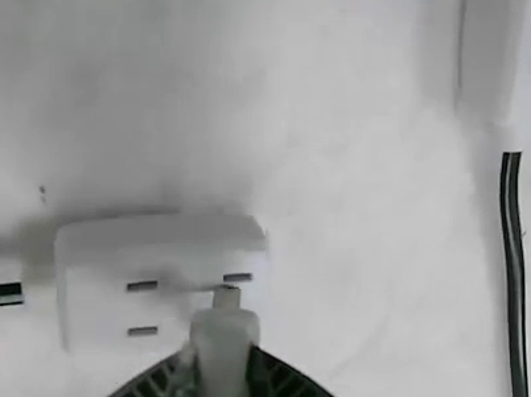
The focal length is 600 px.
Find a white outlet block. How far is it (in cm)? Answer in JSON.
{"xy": [134, 276], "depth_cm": 14.5}
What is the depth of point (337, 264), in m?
0.17
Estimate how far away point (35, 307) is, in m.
0.15
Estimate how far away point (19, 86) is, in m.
0.12
